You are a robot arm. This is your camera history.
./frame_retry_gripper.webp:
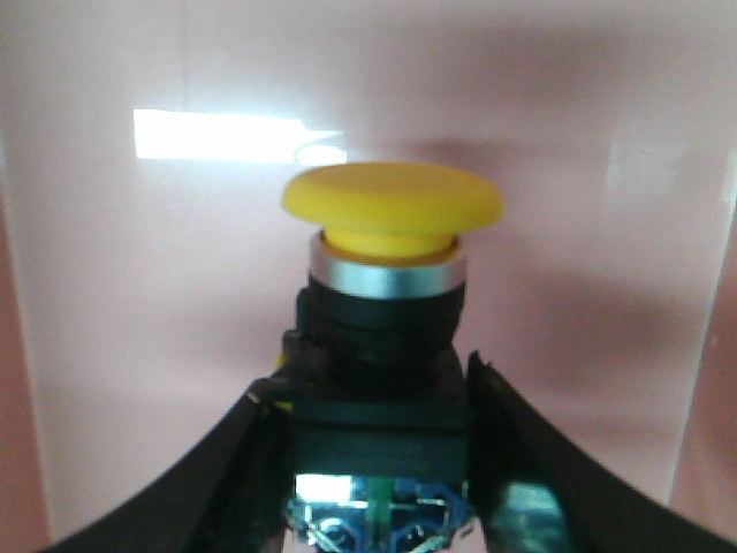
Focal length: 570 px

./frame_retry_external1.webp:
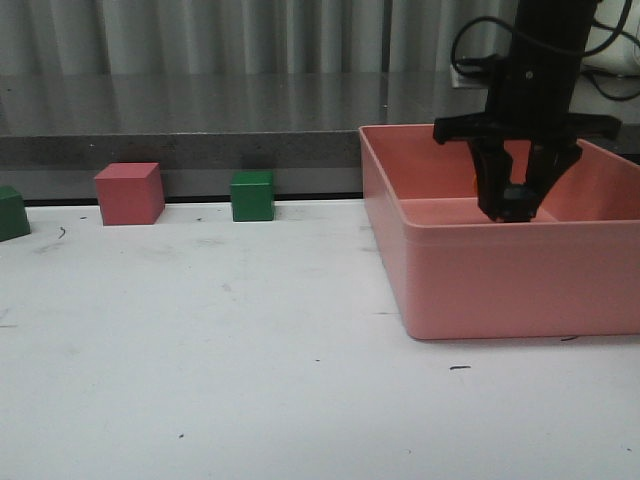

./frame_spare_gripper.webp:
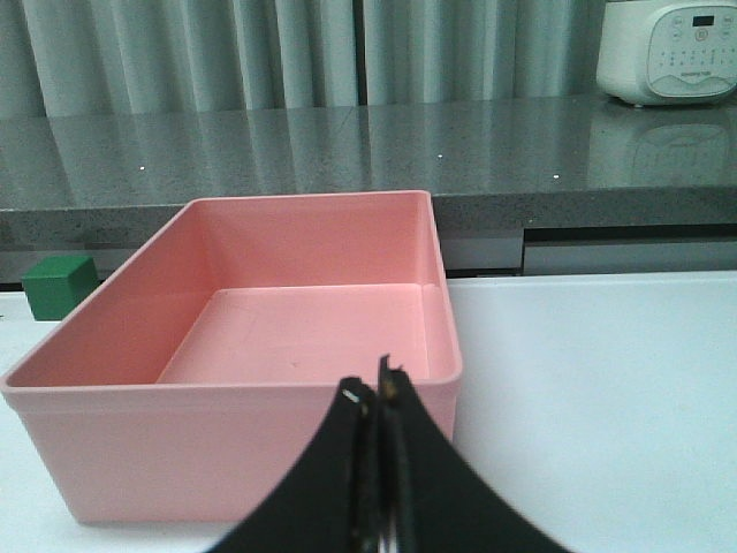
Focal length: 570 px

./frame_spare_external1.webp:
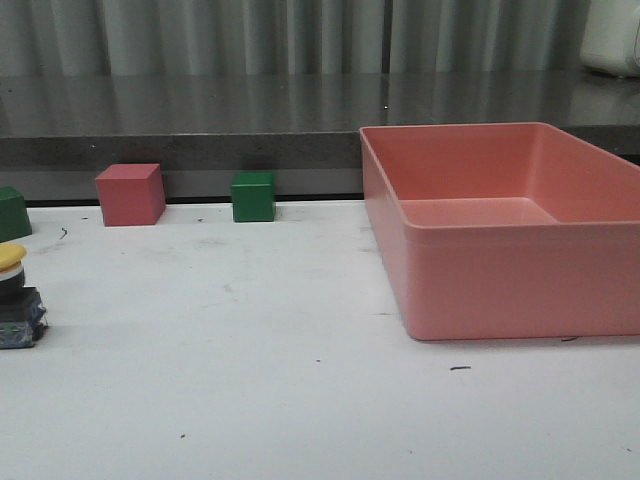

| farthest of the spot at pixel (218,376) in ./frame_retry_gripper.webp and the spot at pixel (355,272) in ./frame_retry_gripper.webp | the spot at pixel (218,376) in ./frame_retry_gripper.webp |
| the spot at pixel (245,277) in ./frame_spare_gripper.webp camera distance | 0.592 meters |
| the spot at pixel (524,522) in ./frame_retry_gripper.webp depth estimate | 0.078 meters |
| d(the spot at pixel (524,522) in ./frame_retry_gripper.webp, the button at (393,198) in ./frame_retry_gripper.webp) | 0.050 meters |
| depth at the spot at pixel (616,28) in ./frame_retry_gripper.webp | 0.155 meters |
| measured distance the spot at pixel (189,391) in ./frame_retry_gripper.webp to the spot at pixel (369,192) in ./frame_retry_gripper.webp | 0.121 meters |
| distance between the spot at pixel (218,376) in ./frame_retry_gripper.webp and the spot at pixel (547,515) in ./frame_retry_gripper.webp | 0.133 meters |
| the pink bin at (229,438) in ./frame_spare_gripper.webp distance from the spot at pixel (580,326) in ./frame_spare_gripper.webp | 0.334 meters |
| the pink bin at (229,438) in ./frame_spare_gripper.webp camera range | 0.296 meters |
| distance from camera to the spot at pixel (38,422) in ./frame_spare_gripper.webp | 0.295 meters |
